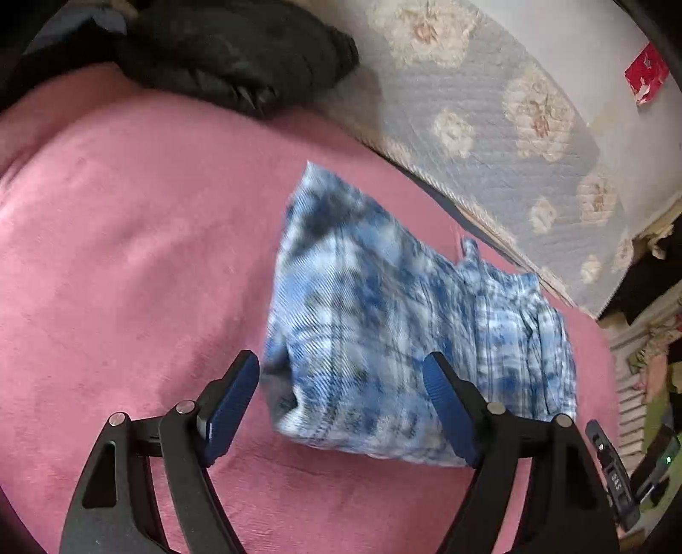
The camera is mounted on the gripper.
Euclidean the point at column 409, row 275–the point at column 268, row 278 (centimeters) = 10.6
the point at column 210, row 404 to the point at column 374, row 335 straight line (centimeters) = 9.0
the point at column 374, row 335 depth value (centimeters) = 13.6
closest to lens, the point at column 210, row 404 or the point at column 507, row 325 = point at column 210, row 404
further back: the point at column 409, row 275 or the point at column 268, row 278 = point at column 409, row 275
the point at column 175, row 375 range from camera (centimeters) = 10.4
the point at column 263, row 336 to the point at column 507, row 325 dist (centimeters) = 27.2
